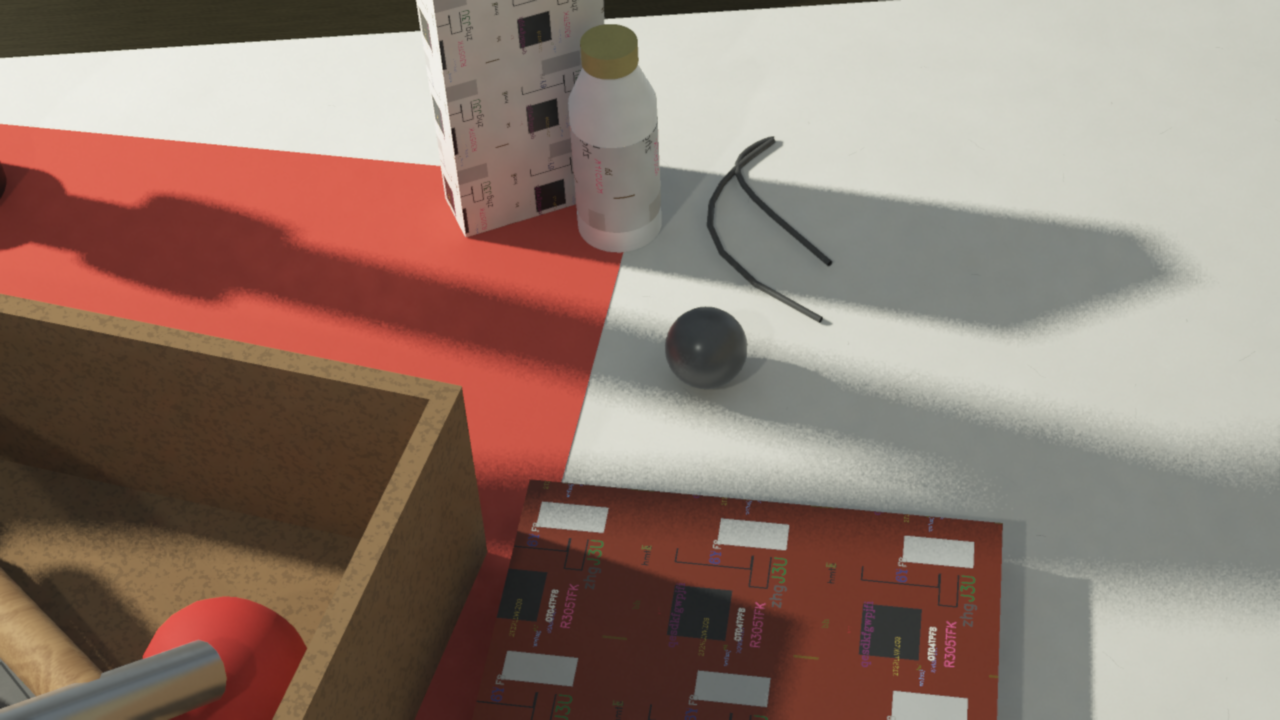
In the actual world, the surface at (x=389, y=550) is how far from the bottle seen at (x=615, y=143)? Roughly 308 millimetres
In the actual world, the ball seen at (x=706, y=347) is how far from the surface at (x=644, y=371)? Roughly 53 millimetres
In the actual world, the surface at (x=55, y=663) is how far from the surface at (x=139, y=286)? Roughly 356 millimetres
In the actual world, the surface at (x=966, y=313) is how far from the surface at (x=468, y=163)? Roughly 281 millimetres
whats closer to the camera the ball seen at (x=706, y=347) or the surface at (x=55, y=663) The surface at (x=55, y=663)
